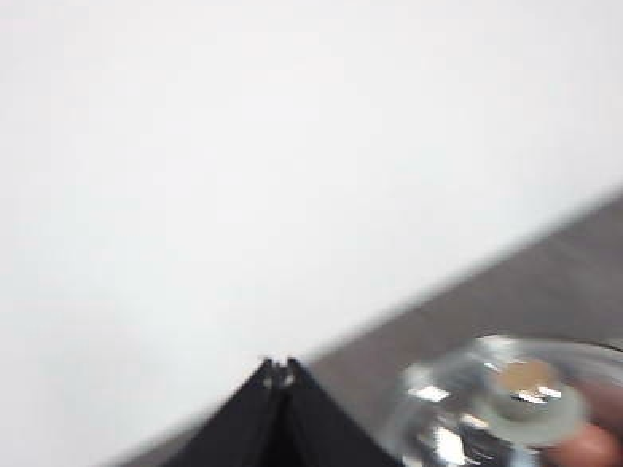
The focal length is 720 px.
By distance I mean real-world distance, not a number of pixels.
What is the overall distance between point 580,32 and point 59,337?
0.759m

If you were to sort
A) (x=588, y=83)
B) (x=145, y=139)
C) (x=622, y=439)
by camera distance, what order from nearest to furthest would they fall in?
(x=622, y=439) → (x=145, y=139) → (x=588, y=83)

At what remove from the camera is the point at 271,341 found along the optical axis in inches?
35.03

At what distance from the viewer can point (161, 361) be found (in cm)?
82.3

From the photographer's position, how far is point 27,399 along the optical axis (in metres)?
0.757

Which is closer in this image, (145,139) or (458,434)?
(458,434)

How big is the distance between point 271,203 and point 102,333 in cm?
23.6

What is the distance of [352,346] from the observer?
0.912m

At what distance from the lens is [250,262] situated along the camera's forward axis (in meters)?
0.837

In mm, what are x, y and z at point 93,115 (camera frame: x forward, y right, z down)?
(693, -211, -114)

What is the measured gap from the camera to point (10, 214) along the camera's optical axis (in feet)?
2.241

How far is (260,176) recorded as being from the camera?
80.7 centimetres

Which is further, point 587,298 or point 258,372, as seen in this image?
point 587,298

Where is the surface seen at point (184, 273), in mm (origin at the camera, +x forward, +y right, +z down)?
(798, -142, 44)

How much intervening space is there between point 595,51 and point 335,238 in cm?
45.0

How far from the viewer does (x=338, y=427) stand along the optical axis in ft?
0.333

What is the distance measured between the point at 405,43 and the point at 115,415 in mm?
542

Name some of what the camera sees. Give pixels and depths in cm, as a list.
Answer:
- pot (555, 435): 48.3 cm
